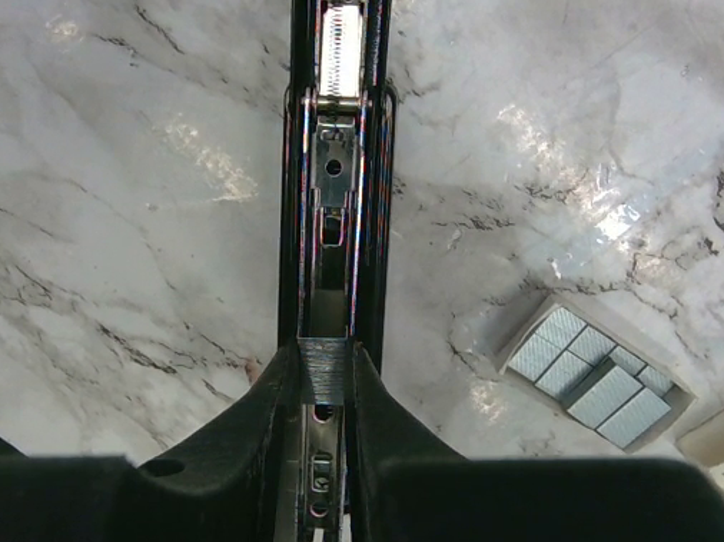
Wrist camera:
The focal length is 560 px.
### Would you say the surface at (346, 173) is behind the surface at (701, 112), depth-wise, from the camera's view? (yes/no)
no

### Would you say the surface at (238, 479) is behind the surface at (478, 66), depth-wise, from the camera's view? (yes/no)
no

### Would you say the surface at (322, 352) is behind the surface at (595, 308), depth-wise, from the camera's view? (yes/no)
no

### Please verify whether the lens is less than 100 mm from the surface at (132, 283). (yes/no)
no

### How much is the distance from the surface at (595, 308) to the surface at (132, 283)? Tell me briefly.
Just about 153 mm.

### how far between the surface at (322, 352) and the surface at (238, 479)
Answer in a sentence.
My estimate is 85 mm.

